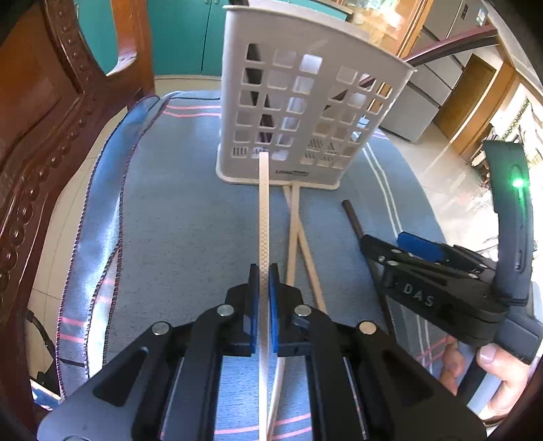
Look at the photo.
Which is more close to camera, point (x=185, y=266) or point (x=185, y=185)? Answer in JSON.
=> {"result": "point (x=185, y=266)"}
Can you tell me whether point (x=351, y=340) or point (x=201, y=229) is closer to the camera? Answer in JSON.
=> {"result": "point (x=351, y=340)"}
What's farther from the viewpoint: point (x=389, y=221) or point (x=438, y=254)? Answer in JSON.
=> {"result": "point (x=389, y=221)"}
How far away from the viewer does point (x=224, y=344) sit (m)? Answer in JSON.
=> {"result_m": 0.066}
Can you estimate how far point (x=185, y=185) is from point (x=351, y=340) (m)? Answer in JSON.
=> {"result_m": 0.171}
